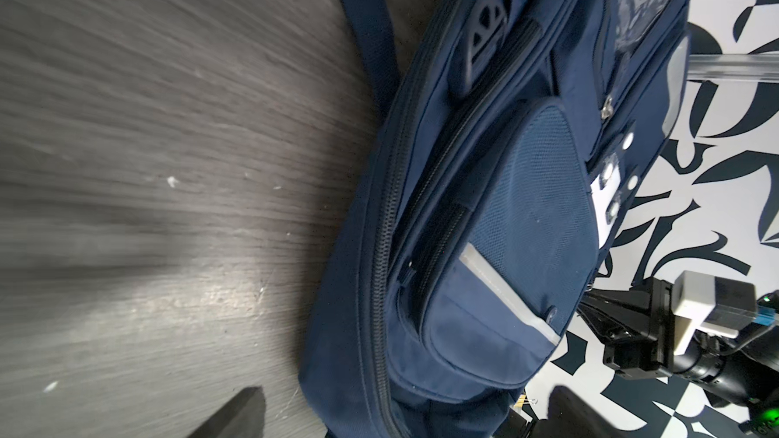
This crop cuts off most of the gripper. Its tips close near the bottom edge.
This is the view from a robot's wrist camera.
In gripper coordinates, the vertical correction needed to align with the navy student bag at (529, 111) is 3.0 inches up.
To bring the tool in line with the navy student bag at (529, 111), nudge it right.
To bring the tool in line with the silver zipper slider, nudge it right.
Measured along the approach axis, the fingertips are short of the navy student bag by 3.7 inches.
